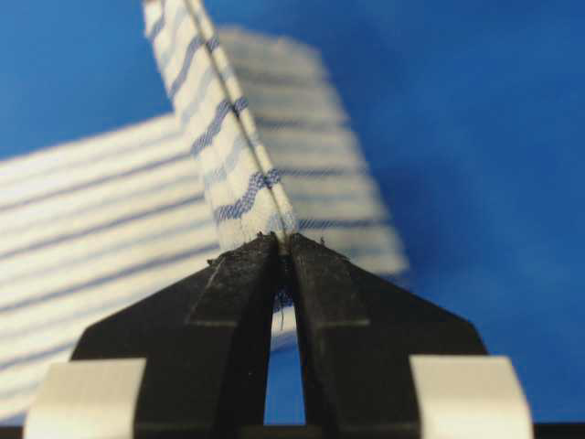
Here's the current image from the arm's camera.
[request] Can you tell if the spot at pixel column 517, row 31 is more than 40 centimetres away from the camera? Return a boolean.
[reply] false
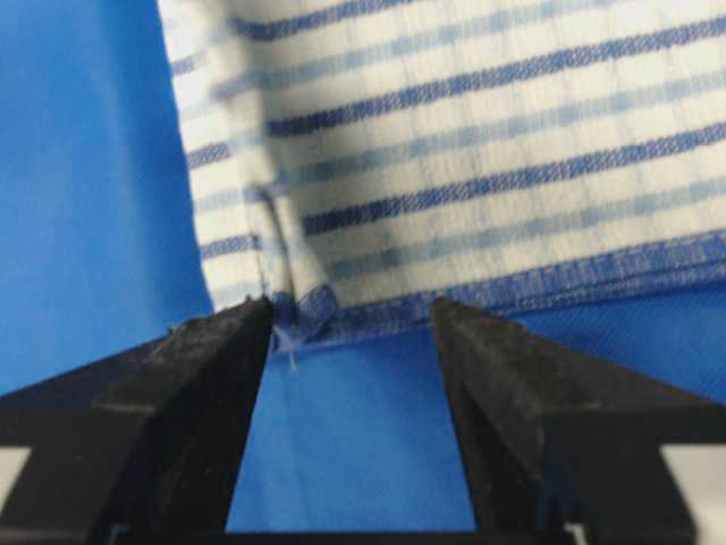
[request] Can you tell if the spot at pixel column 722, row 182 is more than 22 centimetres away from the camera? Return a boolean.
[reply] false
